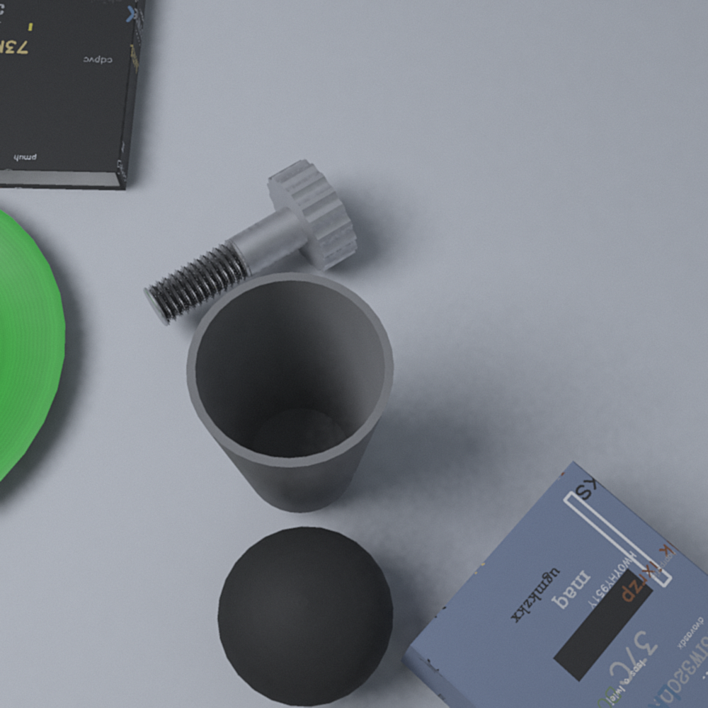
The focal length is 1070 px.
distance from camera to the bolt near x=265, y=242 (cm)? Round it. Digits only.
46

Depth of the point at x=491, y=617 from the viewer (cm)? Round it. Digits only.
38

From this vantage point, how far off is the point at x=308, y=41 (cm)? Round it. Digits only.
54

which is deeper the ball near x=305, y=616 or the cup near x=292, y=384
cup

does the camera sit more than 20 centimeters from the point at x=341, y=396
Yes.

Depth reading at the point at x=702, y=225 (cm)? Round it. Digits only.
51

